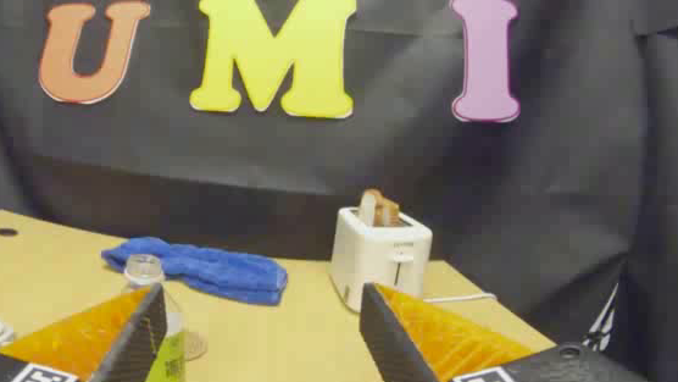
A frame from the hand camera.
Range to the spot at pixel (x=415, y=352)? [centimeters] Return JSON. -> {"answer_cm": 11}
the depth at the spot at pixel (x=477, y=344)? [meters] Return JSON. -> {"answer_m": 0.11}
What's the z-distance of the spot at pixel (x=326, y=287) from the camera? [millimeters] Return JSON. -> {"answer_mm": 729}
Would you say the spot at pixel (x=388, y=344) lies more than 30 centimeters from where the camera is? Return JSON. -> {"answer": false}
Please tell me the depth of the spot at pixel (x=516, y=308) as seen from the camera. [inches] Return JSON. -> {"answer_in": 32}
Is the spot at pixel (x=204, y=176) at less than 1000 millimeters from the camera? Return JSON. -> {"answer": true}
